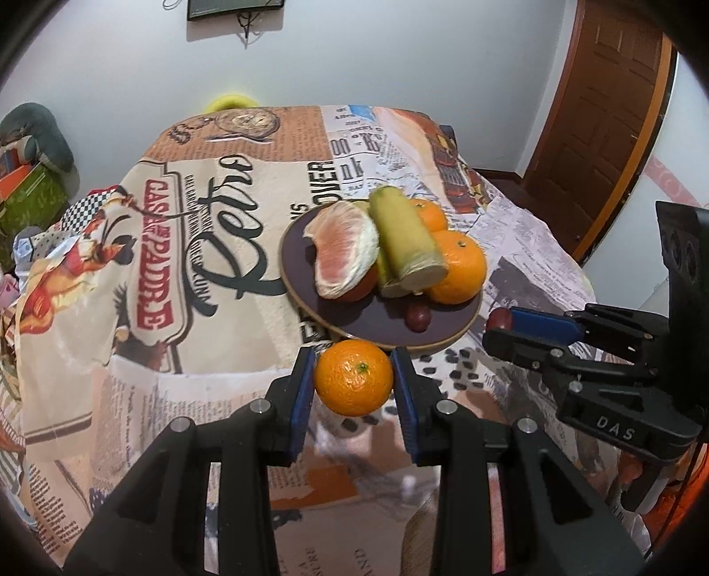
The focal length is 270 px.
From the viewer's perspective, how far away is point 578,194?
1.38m

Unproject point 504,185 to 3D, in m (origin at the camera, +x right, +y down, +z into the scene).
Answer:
(1.183, -0.792, 1.828)

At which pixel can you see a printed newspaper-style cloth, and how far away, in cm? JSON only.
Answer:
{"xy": [191, 248], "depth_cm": 24.2}

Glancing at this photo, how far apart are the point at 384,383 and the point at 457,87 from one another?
66.93 inches

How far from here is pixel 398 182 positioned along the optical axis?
1.257 ft

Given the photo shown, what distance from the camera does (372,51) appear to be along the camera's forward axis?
93.0cm

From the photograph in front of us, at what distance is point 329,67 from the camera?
95.0 centimetres

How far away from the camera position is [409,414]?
0.256 ft

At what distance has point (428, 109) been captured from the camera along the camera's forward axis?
1.27 metres

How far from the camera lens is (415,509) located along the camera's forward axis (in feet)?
0.40

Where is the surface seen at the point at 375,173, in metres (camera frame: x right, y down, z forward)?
(0.030, -0.167, 0.385)

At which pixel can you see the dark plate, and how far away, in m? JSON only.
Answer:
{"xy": [337, 317], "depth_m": 0.203}

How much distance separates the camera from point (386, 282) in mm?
217

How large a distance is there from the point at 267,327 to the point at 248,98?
1.21 metres

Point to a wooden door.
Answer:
[621,115]

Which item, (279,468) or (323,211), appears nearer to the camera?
(279,468)

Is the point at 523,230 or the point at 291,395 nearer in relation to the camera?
the point at 291,395

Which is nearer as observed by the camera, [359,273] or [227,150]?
[359,273]

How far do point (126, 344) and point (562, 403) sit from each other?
273 mm

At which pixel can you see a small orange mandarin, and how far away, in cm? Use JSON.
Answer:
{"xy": [353, 382], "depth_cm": 9.9}

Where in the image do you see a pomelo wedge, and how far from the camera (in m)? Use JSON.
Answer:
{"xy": [344, 248], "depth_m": 0.174}

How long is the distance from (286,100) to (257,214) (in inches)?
42.15
